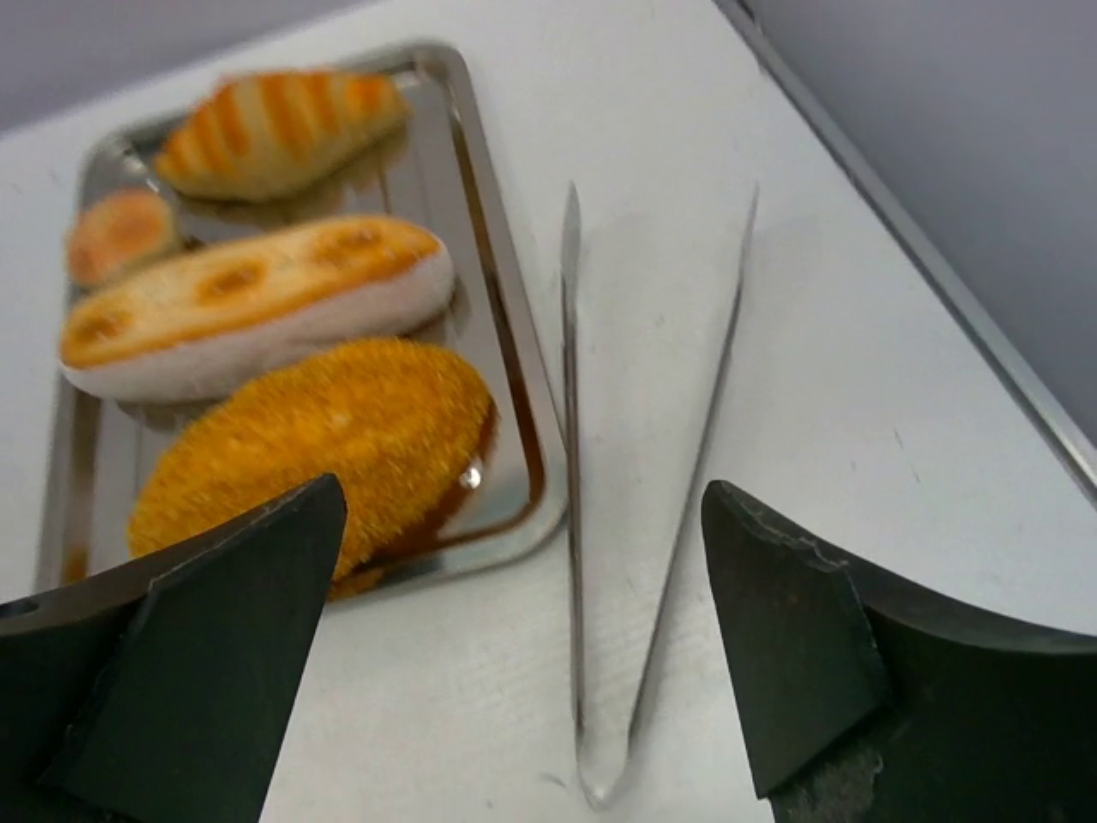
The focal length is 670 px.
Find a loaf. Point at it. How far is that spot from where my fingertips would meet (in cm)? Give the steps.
Where the fingertips would meet: at (520, 496), depth: about 14.9 cm
Loaf: at (218, 316), depth: about 31.7 cm
Forward = object depth - fingertip depth = 31.7 - 14.9 = 16.8 cm
Right of the fingertips: about -15.1 cm
Down from the fingertips: about -6.7 cm
Total distance = sqrt(forward^2 + right^2 + down^2) = sqrt(16.8^2 + (-15.1)^2 + (-6.7)^2) = 23.6 cm
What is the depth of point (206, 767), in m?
0.09
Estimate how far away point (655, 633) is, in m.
0.27
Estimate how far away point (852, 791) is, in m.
0.08
